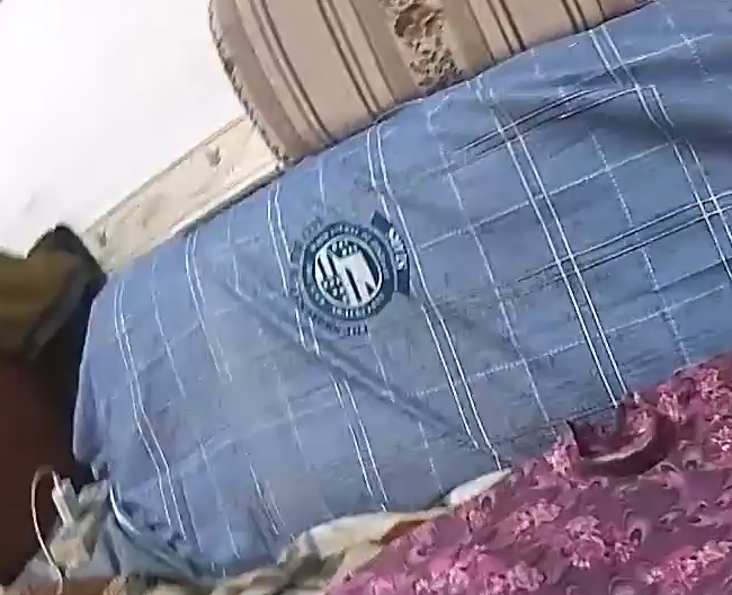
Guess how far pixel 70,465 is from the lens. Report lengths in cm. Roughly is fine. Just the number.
101
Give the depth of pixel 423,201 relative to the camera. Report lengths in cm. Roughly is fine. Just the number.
74
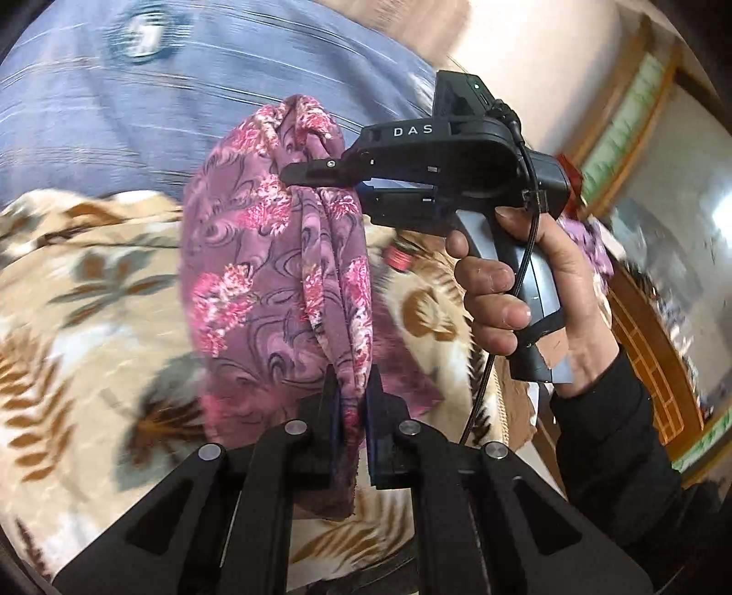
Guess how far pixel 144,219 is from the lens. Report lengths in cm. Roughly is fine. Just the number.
30
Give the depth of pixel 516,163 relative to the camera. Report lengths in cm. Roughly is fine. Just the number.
9
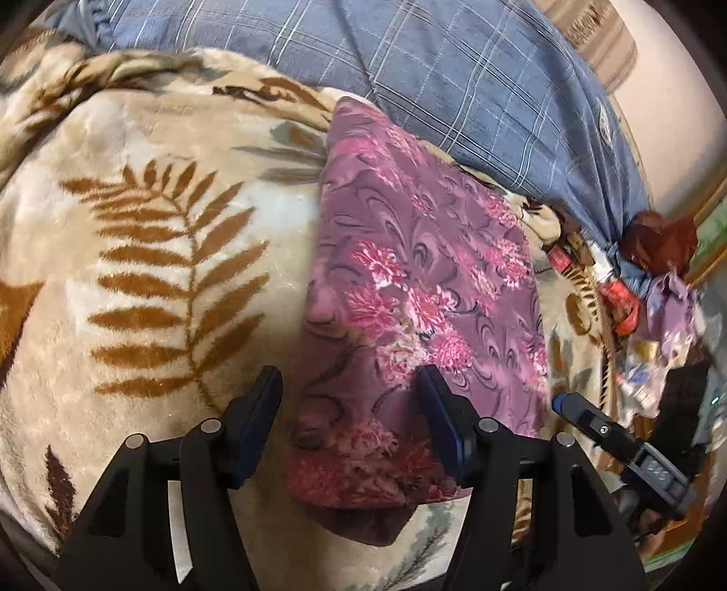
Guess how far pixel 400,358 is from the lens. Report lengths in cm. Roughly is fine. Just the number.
11
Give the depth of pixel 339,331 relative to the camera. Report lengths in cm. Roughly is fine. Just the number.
11
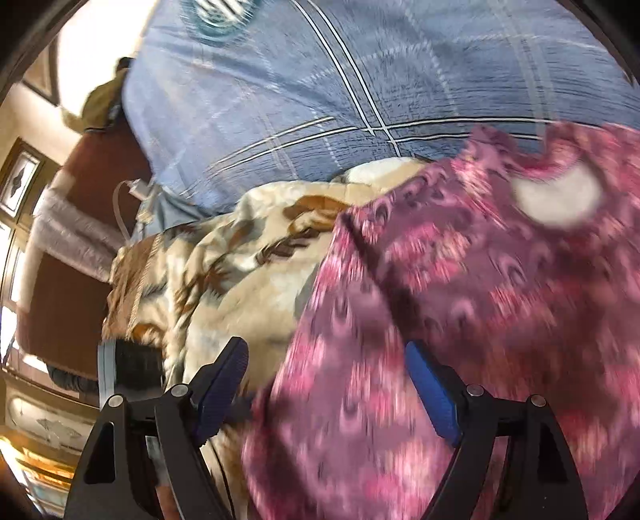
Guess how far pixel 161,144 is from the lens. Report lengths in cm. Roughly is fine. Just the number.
38
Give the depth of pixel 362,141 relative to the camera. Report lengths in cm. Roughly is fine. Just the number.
21
